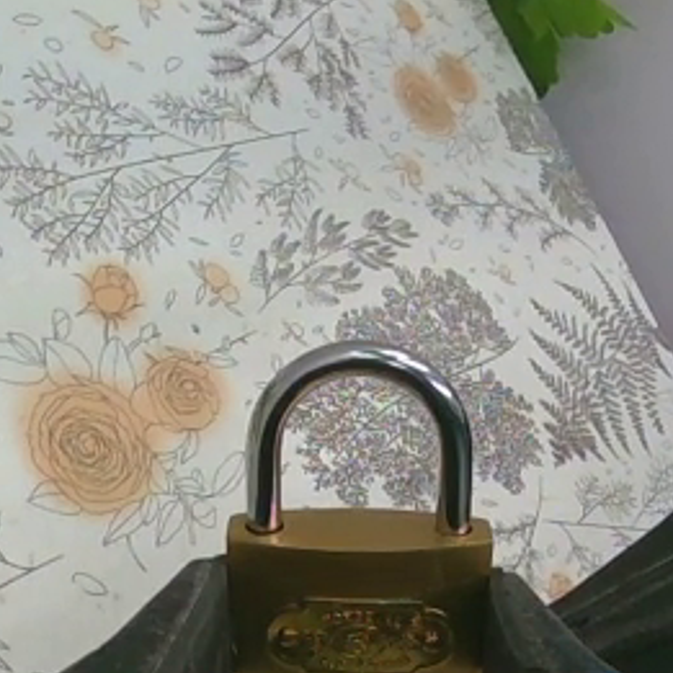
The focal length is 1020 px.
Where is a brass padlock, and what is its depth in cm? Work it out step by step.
Position in the image: (357, 604)
Endpoints: (228, 538), (491, 538)
Size in pixels = 491 - 228 = 263 px
Real size ~ 3.6 cm
Depth = focal length * real size / size in pixels = 1020 * 3.6 / 263 = 14.0 cm
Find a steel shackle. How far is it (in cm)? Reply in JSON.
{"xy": [351, 359], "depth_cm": 13.0}
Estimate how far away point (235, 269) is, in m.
0.368
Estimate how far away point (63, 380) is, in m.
0.304
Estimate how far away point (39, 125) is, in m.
0.333
